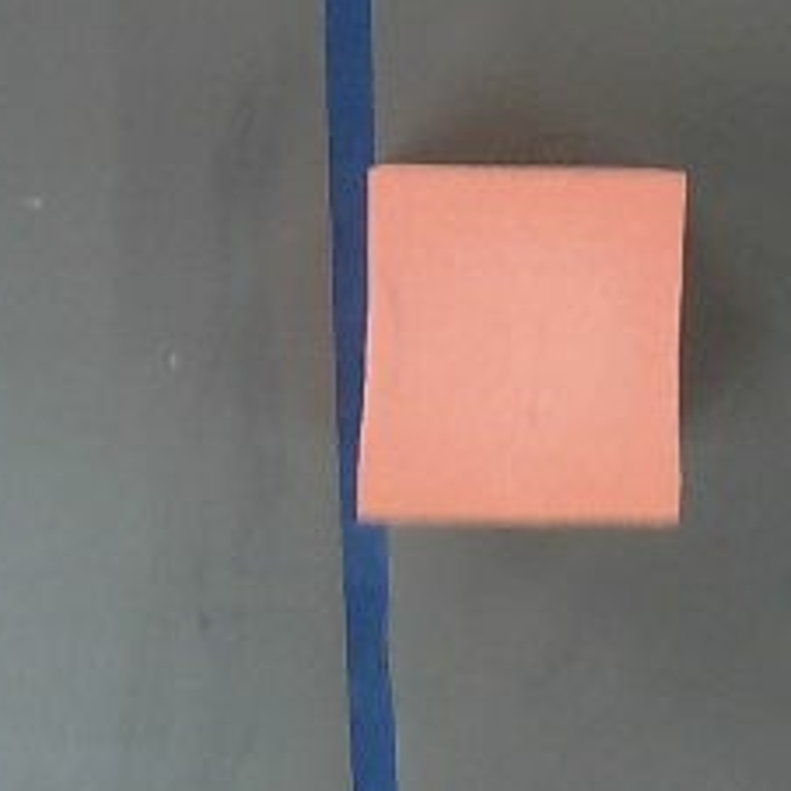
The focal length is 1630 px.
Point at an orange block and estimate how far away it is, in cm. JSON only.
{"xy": [519, 397], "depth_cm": 29.3}
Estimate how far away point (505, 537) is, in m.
0.357
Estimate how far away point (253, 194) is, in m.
0.346
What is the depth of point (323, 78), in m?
0.343
